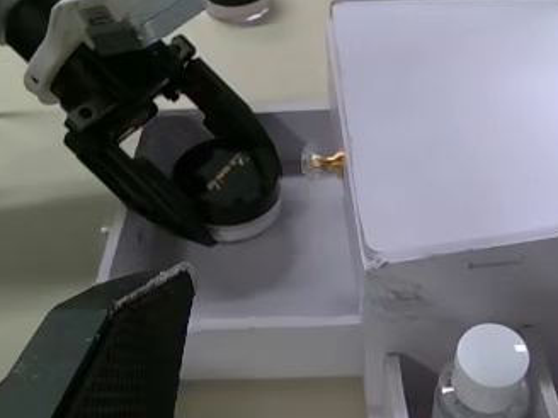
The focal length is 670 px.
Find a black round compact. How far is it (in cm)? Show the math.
Position in the image: (237, 197)
Edge pixels: (201, 144), (262, 230)
Apparent size = sqrt((262 - 201)^2 + (230 - 144)^2) = 105 px
Physical size ≈ 5.6 cm
Distance from the camera = focal length * physical size / apparent size = 670 * 5.6 / 105 = 35.7 cm
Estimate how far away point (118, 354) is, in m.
0.073
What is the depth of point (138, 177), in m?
0.315
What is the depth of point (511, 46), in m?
0.303
